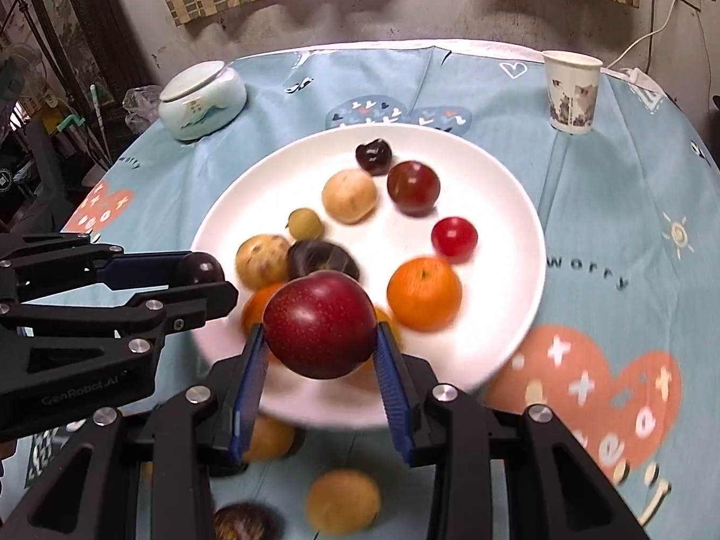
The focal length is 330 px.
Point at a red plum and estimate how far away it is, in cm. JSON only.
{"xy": [322, 324], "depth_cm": 9.8}
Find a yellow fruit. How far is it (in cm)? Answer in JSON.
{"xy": [343, 501], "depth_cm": 12.2}
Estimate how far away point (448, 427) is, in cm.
6.3
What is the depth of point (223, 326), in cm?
21.3
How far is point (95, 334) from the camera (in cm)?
8.6
